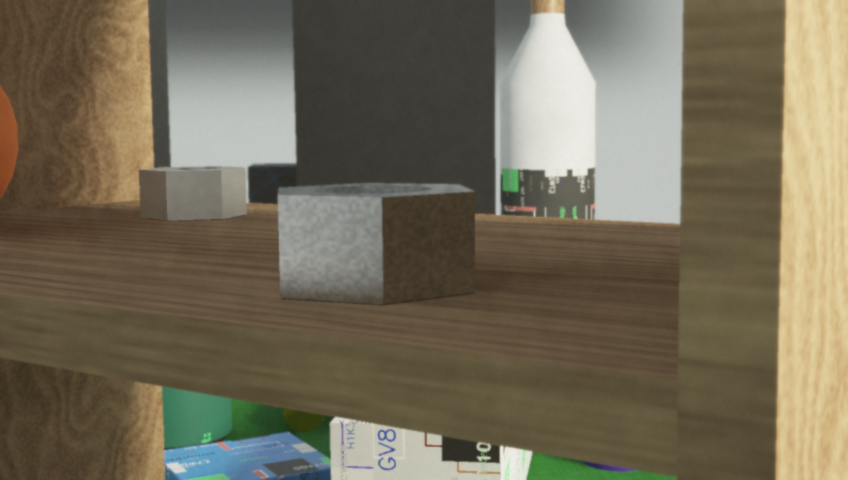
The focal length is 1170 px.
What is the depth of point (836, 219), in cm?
16.6
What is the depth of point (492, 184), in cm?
320.8
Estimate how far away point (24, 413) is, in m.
0.454
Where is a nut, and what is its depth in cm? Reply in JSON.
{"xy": [192, 193], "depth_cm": 39.6}
